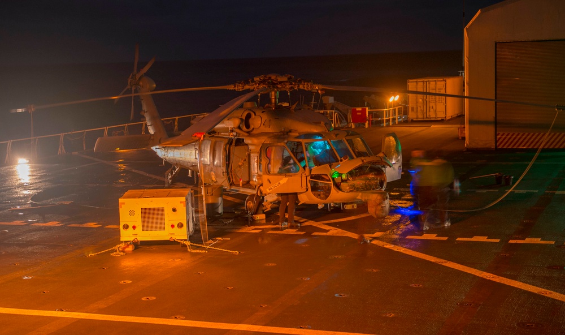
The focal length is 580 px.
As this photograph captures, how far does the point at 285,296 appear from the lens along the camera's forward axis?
30.7 ft

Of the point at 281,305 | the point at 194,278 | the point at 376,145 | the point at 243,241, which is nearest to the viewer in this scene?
the point at 281,305

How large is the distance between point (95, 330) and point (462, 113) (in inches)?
1663

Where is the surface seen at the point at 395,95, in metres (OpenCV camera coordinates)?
(8.08, -5.14, 41.25)

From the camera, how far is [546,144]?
1089 inches

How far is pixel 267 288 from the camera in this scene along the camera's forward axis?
9750 mm

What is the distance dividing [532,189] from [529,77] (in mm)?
11575

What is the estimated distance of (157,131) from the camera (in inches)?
784

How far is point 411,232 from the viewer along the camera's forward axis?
1332 cm

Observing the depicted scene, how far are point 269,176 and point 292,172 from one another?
619 mm

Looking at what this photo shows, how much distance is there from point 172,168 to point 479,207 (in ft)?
34.6

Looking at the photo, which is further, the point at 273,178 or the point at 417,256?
the point at 273,178

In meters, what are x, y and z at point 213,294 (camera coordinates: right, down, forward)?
(-1.14, 2.09, 9.55)

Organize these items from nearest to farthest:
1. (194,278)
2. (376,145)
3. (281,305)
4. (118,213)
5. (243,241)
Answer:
(281,305), (194,278), (243,241), (118,213), (376,145)

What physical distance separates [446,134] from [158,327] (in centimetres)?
2827

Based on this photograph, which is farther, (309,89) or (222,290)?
(309,89)

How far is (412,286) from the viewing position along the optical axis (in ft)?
31.4

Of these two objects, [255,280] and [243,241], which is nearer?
[255,280]

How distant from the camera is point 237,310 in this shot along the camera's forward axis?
28.8ft

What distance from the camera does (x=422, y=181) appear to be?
1341cm

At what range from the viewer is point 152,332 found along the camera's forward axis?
8031mm

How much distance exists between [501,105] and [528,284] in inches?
807

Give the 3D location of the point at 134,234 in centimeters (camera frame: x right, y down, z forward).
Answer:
(-321, 145, 1253)
